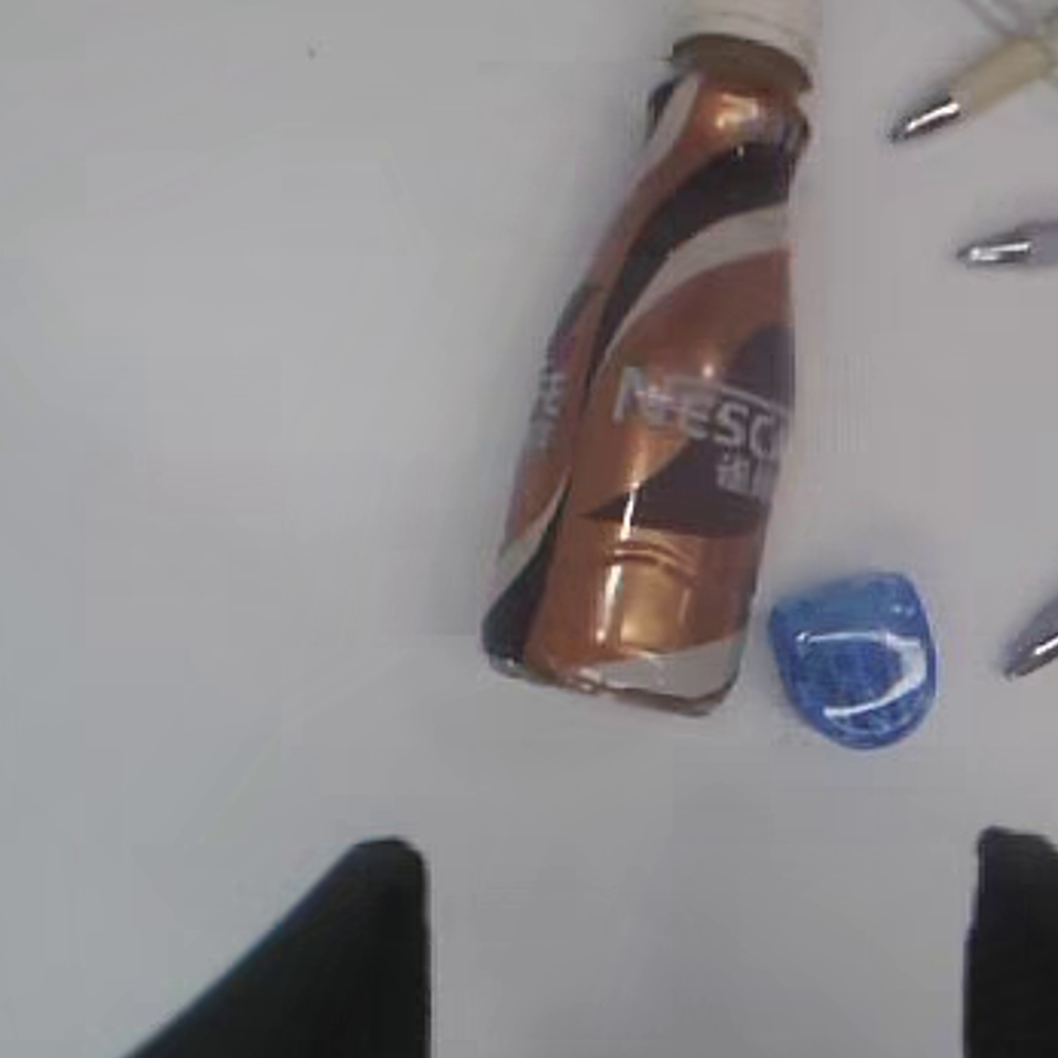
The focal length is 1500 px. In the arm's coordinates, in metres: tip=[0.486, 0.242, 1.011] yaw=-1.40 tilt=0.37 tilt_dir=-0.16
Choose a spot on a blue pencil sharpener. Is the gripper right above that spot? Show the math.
Blue pencil sharpener: at (857, 658)
Where the gripper would land: (573, 687)
Error right in the picture ≈ 0.070 m
Error up in the picture ≈ 0.003 m
Picture right, in the arm's axes = (cos(yaw), sin(yaw)) = (cos(-1.40), sin(-1.40)) = (0.170, -0.985)
Picture up, in the arm's axes = (-sin(yaw), cos(yaw)) = (0.985, 0.170)
Move = error right * picture right + error up * picture up = 0.070 * (0.170, -0.985) + 0.003 * (0.985, 0.170) = (0.015, -0.068) m
Goal = tip + move = (0.486, 0.242) + (0.015, -0.068) = (0.501, 0.174) m
Distance to move = sqrt(0.015^2 + (-0.068)^2) = 0.070 m
Lined up (within 0.02 m)? 0.070 >= 0.02, so no
